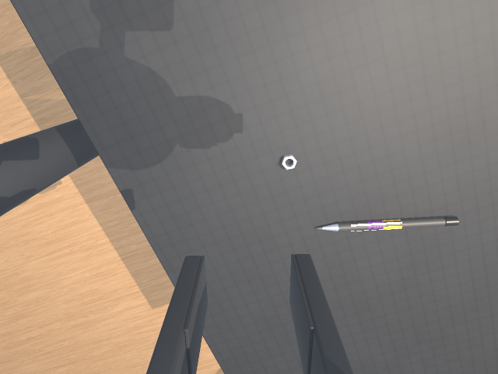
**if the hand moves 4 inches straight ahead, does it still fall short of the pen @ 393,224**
yep

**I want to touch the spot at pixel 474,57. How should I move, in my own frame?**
right by 8.0 inches, then up by 3.3 inches, then forward by 8.2 inches

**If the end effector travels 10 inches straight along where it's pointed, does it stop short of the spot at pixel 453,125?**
nope

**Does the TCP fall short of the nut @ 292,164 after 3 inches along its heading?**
yep

